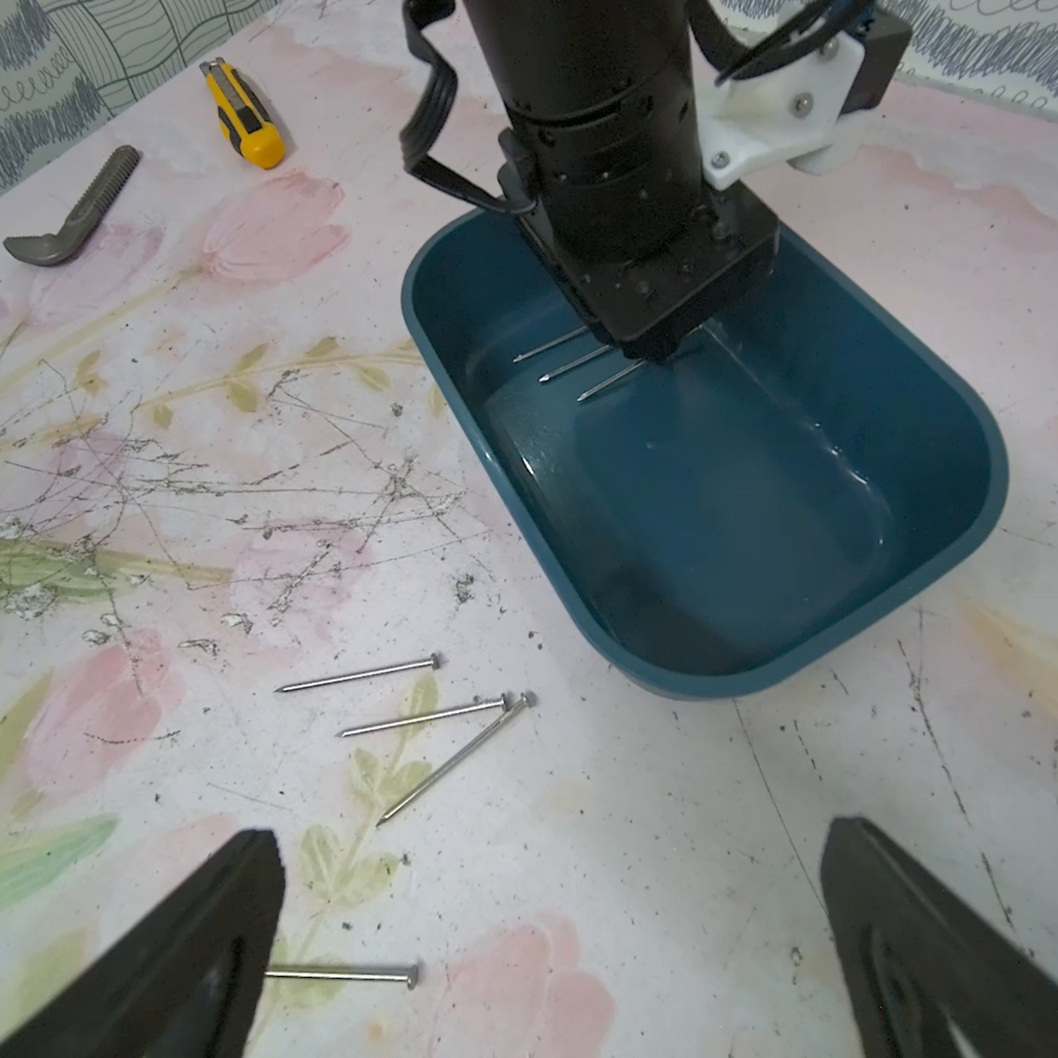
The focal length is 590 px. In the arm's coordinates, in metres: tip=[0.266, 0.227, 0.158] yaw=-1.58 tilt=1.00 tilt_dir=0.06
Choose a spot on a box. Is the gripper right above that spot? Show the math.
Box: at (984, 512)
Going straight down, the gripper lands at: (586, 877)
Gap right in the picture: about 0.136 m
Gap up in the picture: about 0.098 m
Picture right, in the arm's axes = (cos(yaw), sin(yaw)) = (cos(-1.58), sin(-1.58)) = (-0.009, -1.000)
Picture up, in the arm's axes = (-sin(yaw), cos(yaw)) = (1.000, -0.009)
Move = gap right * picture right + gap up * picture up = 0.136 * (-0.009, -1.000) + 0.098 * (1.000, -0.009) = (0.097, -0.137) m
Target = tip + move = (0.266, 0.227) + (0.097, -0.137) = (0.363, 0.090) m
Length of the move = sqrt(0.097^2 + (-0.137)^2) = 0.168 m
Lined up (within 0.02 m)? 0.168 >= 0.02, so no
